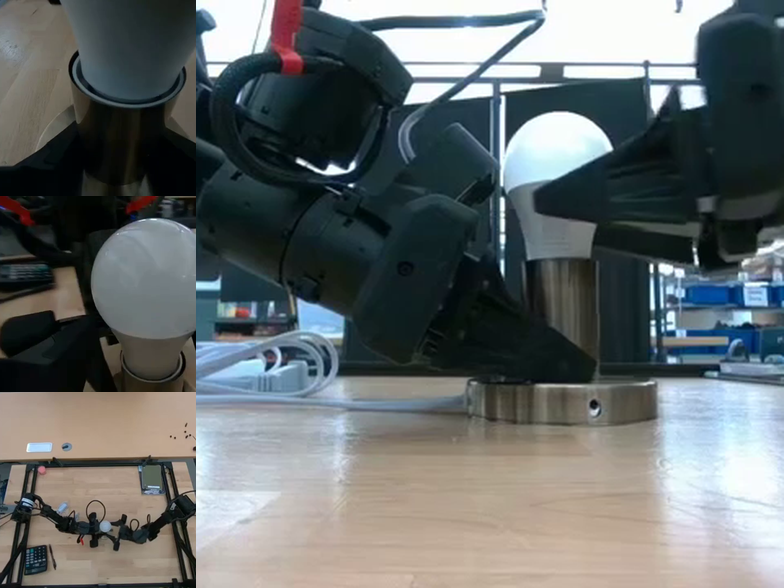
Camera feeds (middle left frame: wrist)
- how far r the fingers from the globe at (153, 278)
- Around 0.044 meters.
